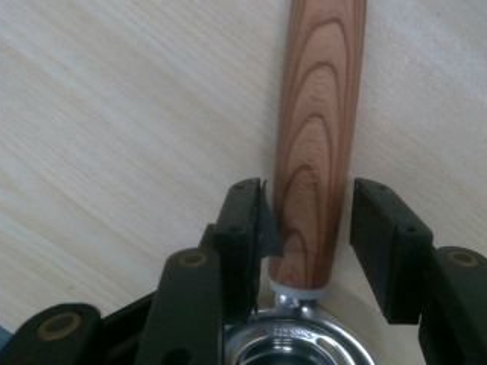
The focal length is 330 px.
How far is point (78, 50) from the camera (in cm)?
11.5
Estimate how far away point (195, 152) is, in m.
0.12
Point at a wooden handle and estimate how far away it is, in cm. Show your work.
Pixel: (318, 130)
Edges: (277, 144), (350, 151)
Apparent span = √((350 − 277)² + (151 − 144)²) = 73 px
True span ≈ 1.9 cm
Distance = focal length × true span / apparent span = 330 × 1.9 / 73 = 8.6 cm
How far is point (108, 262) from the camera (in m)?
0.14
